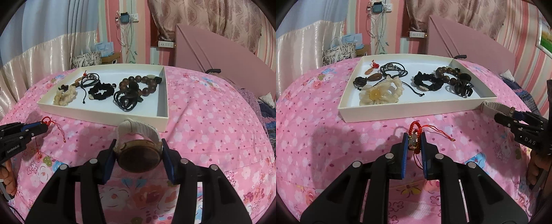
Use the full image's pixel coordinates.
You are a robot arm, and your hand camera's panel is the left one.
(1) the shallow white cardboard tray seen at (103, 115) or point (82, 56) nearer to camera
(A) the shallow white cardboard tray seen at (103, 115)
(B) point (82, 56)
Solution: A
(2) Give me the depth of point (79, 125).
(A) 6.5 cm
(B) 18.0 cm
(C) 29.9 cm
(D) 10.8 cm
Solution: B
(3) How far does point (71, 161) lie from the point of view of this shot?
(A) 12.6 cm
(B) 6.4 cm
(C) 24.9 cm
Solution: A
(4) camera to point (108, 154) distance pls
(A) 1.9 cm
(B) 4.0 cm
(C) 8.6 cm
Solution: C
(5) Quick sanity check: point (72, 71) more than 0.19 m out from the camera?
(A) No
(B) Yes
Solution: B
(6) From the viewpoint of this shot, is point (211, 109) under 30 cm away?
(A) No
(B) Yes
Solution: B
